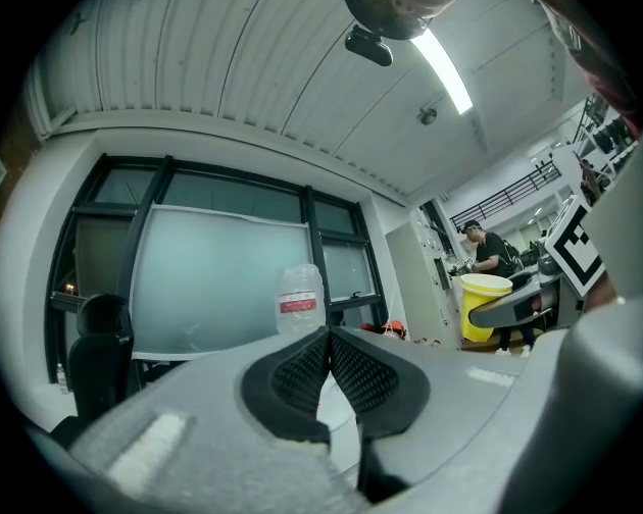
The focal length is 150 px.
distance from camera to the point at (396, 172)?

In this image, the depth of the point at (396, 172) is roughly 2.19 meters.

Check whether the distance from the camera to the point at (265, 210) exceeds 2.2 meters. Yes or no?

No.

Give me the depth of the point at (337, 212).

The camera sees the point at (337, 212) at a depth of 2.28 meters.

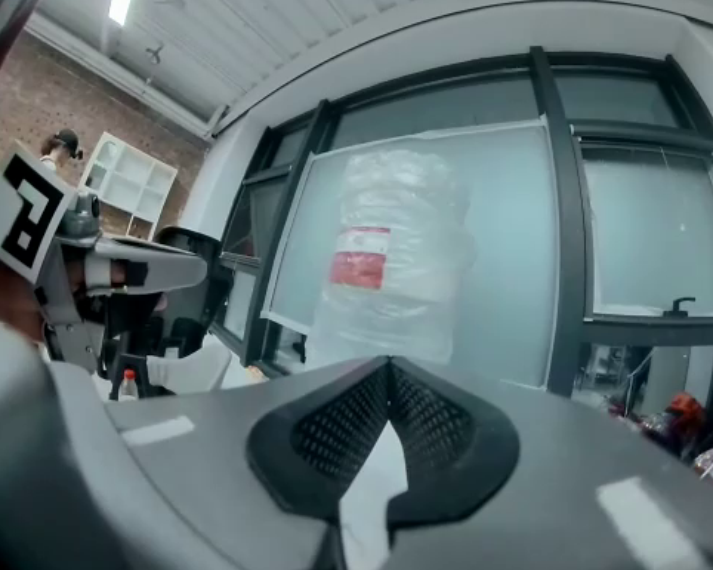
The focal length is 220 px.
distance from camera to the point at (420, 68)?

In this image, the depth of the point at (420, 68) is roughly 1.04 meters.

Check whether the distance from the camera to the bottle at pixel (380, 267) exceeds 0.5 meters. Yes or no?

No.

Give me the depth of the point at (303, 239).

The camera sees the point at (303, 239) at a depth of 1.46 meters.

